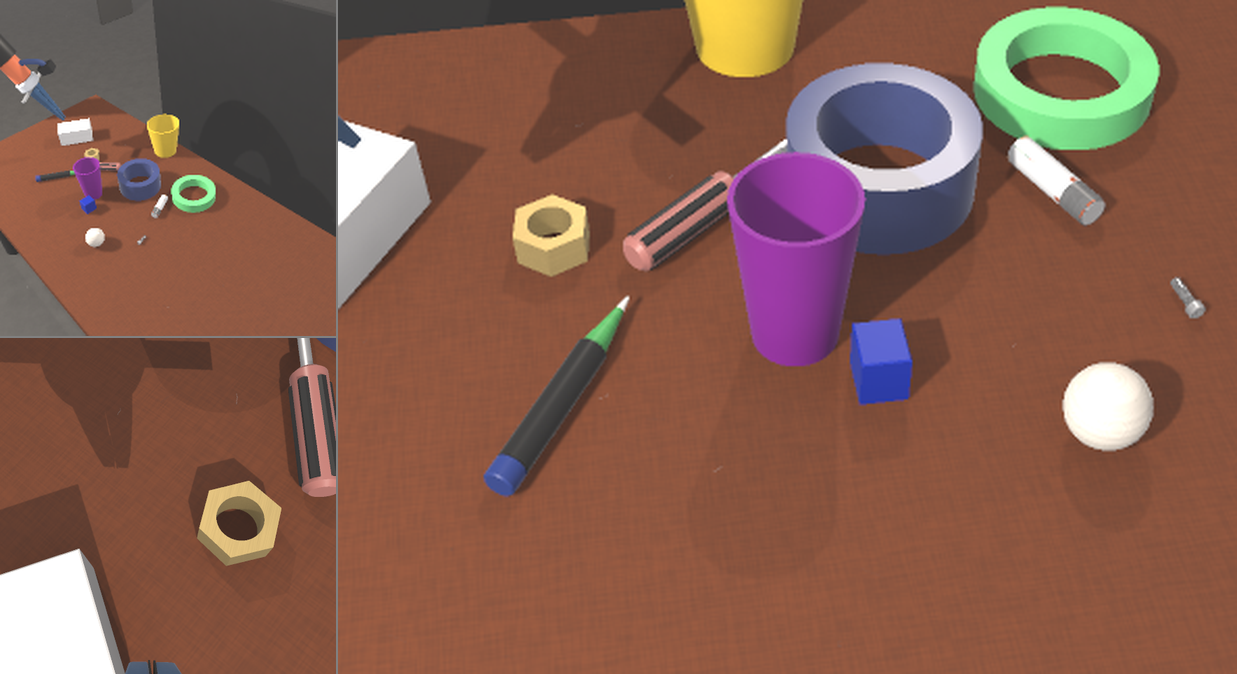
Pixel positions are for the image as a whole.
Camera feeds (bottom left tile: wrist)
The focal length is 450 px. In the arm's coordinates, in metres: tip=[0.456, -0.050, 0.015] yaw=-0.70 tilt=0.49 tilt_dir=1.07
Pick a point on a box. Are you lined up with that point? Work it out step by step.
Box: pixel (46, 620)
Going straight down, the gripper lands at: (158, 669)
Gap right in the image ≈ -0.049 m
Gap up in the image ≈ 0.020 m
Image right, in the arm's axes = (cos(yaw), sin(yaw)) = (cos(-0.70), sin(-0.70)) = (0.765, -0.644)
Image up, in the arm's axes = (-sin(yaw), cos(yaw)) = (0.644, 0.765)
Move = gap right × image right + gap up × image up = -0.049 × (0.765, -0.644) + 0.020 × (0.644, 0.765) = (-0.025, 0.047) m
Target = tip + move = (0.456, -0.050) + (-0.025, 0.047) = (0.431, -0.003) m
Distance to move = √((-0.025)² + 0.047²) = 0.053 m
Lined up (within 0.02 m)? 0.053 ≥ 0.02, so no
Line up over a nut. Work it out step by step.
Nut: pixel (249, 505)
Going straight down, the gripper lands at: (158, 669)
Gap right in the image ≈ 0.051 m
Gap up in the image ≈ 0.086 m
Image right, in the arm's axes = (cos(yaw), sin(yaw)) = (cos(-0.70), sin(-0.70)) = (0.765, -0.644)
Image up, in the arm's axes = (-sin(yaw), cos(yaw)) = (0.644, 0.765)
Move = gap right × image right + gap up × image up = 0.051 × (0.765, -0.644) + 0.086 × (0.644, 0.765) = (0.094, 0.033) m
Target = tip + move = (0.456, -0.050) + (0.094, 0.033) = (0.550, -0.017) m
Distance to move = √(0.094² + 0.033²) = 0.100 m
Lined up before the move (within 0.02 m)? 0.100 ≥ 0.02, so no
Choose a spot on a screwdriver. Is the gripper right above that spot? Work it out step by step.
Screwdriver: pixel (315, 427)
Going straight down, the gripper lands at: (158, 669)
Gap right in the image ≈ 0.089 m
Gap up in the image ≈ 0.127 m
Image right, in the arm's axes = (cos(yaw), sin(yaw)) = (cos(-0.70), sin(-0.70)) = (0.765, -0.644)
Image up, in the arm's axes = (-sin(yaw), cos(yaw)) = (0.644, 0.765)
Move = gap right × image right + gap up × image up = 0.089 × (0.765, -0.644) + 0.127 × (0.644, 0.765) = (0.150, 0.040) m
Target = tip + move = (0.456, -0.050) + (0.150, 0.040) = (0.606, -0.010) m
Distance to move = √(0.150² + 0.040²) = 0.155 m
Lined up (within 0.02 m)? 0.155 ≥ 0.02, so no
